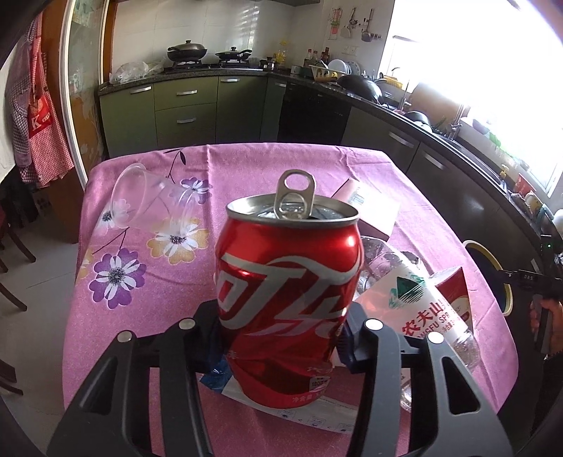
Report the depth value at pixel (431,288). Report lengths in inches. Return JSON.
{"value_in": 4.3}
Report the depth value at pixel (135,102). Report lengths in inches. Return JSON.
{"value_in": 40.4}
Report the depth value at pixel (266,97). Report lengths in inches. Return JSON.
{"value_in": 58.3}
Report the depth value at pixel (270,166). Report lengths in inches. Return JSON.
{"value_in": 14.1}
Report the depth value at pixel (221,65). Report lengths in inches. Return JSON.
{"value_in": 51.2}
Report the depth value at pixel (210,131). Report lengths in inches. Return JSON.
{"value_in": 58.7}
